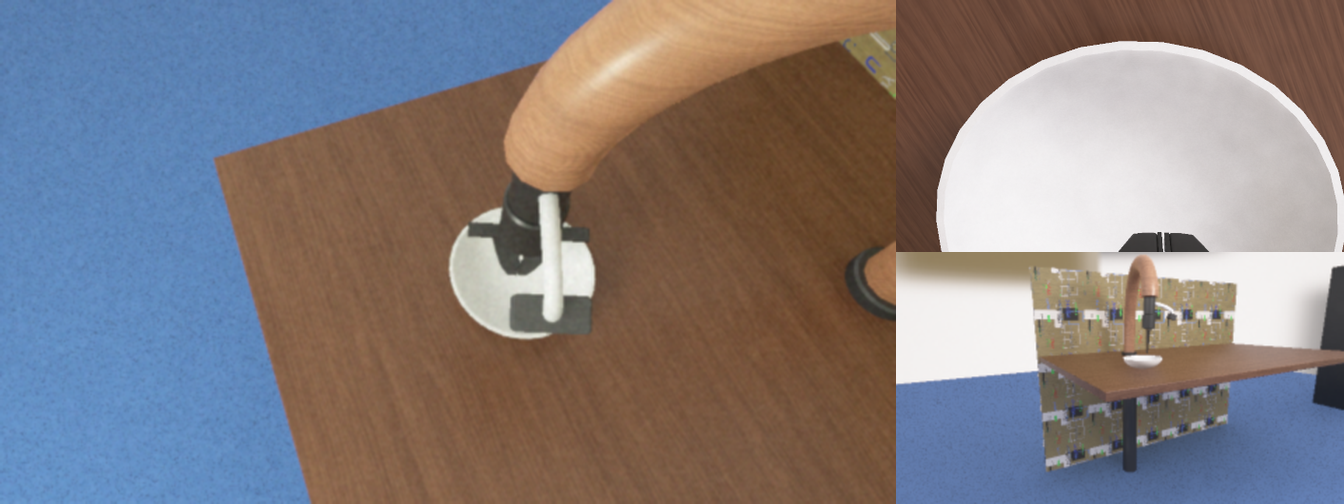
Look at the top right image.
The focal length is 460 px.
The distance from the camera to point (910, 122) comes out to 8.6 inches.
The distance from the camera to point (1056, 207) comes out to 8.9 inches.
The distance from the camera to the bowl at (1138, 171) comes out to 8.5 inches.
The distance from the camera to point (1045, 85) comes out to 7.1 inches.
